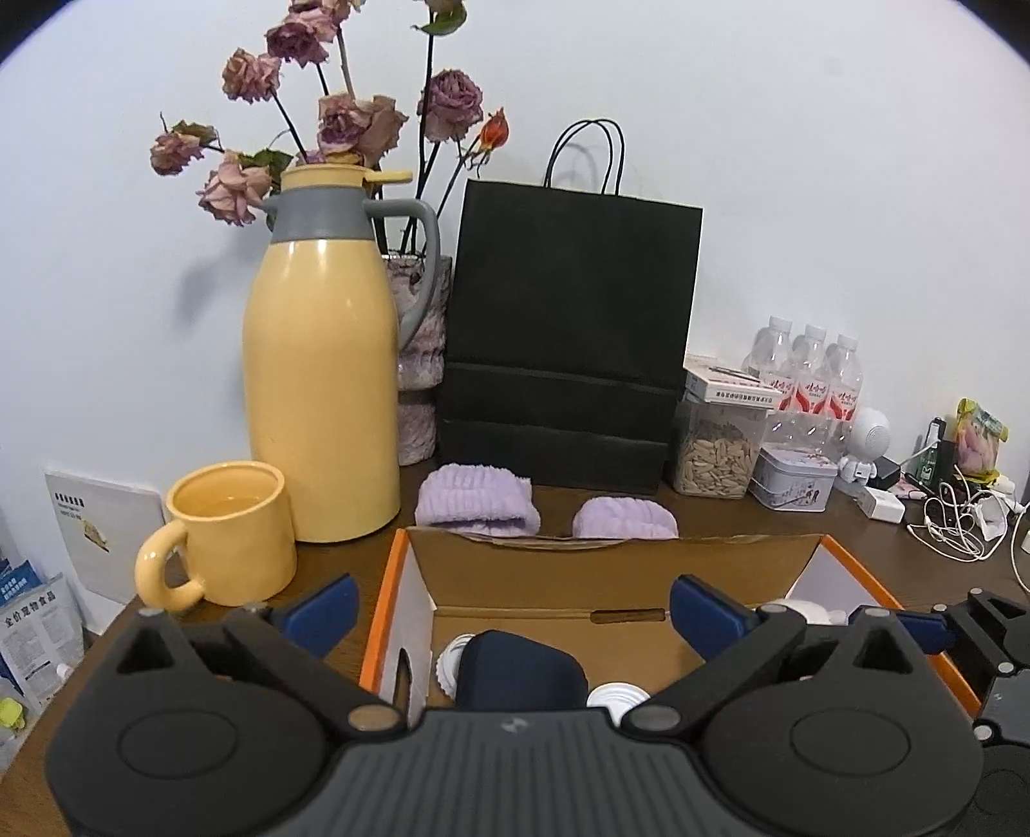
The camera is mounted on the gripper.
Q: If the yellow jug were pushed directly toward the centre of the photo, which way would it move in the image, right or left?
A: Right
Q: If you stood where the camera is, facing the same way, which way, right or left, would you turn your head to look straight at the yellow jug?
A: Left
